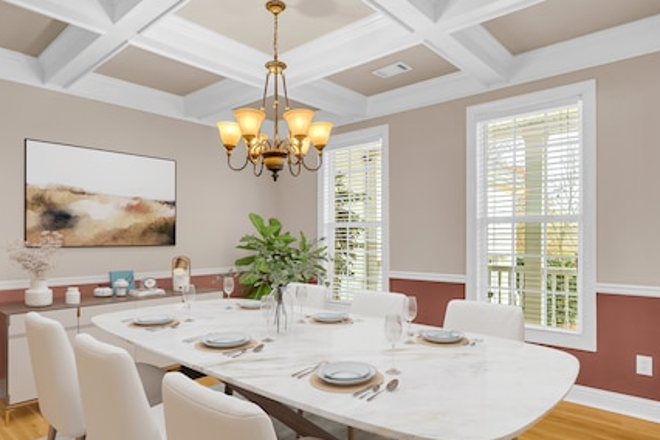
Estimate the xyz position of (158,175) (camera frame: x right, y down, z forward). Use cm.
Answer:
(-168, -43, 433)

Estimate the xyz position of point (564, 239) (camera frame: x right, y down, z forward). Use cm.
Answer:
(179, 15, 358)

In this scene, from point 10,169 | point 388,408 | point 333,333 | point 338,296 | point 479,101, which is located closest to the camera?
point 388,408

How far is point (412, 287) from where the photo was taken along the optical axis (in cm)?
439

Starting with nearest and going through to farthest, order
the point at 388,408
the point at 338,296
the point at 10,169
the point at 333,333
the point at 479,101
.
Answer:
the point at 388,408
the point at 333,333
the point at 10,169
the point at 479,101
the point at 338,296

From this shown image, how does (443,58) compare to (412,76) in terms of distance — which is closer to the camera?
(443,58)

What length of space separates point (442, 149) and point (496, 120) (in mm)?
517

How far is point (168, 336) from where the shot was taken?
217 cm

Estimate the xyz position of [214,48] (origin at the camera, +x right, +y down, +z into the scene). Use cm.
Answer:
(-83, -123, 323)

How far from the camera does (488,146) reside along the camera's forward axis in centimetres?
398

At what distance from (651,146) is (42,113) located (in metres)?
4.56

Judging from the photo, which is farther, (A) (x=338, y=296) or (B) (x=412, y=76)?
(A) (x=338, y=296)

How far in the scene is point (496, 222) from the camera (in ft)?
12.8

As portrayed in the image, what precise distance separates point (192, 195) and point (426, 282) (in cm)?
252

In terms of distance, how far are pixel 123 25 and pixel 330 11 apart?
4.16 feet

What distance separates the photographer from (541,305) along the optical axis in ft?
12.0

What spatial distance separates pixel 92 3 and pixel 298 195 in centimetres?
319

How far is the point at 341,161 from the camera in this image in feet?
16.8

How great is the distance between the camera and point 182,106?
453 centimetres

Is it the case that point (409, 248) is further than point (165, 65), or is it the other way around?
point (409, 248)

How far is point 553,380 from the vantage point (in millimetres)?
1602

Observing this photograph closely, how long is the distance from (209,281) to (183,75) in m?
2.10

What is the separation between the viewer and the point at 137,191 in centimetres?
415
